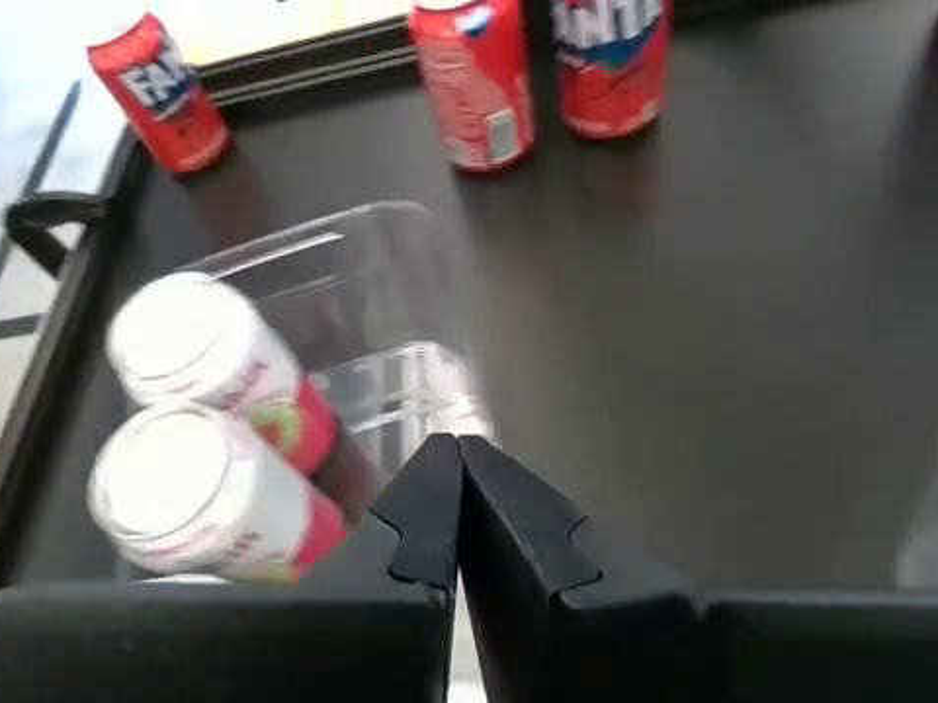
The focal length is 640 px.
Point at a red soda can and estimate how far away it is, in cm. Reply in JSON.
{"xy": [612, 32], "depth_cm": 36.5}
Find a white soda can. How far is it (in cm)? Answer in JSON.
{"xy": [204, 506], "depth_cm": 22.4}
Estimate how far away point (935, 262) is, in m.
0.328
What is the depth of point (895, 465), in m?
0.283
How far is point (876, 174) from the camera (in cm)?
36.5
